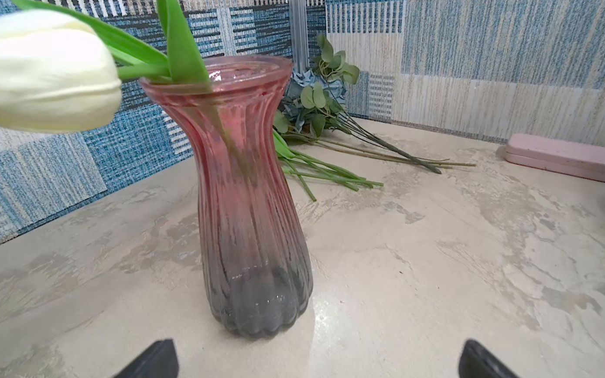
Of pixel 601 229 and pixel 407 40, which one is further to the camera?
pixel 407 40

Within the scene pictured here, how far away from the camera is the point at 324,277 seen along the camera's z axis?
13.08 inches

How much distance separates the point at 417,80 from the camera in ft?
2.259

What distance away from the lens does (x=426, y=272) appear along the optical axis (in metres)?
0.325

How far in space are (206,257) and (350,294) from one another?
0.152m

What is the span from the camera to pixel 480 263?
1.075 ft

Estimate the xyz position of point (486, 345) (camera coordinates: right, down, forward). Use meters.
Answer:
(0.163, 0.129, 0.252)

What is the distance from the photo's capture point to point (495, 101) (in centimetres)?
60.3

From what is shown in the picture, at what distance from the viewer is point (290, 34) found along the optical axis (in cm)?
82.1

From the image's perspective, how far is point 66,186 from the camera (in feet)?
1.688

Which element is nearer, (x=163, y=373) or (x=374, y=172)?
(x=163, y=373)

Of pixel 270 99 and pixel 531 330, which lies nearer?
pixel 270 99

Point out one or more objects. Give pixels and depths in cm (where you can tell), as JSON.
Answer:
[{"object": "pink case", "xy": [569, 157], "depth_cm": 45.7}, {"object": "pink ribbed glass vase", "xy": [247, 207]}]

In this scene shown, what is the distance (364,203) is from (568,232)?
0.261 meters

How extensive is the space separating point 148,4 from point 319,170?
0.415m

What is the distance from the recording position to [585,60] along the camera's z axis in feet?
1.614

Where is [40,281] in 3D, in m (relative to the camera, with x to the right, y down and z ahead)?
(-0.313, 0.104, 0.365)

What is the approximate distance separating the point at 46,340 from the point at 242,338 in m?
0.194
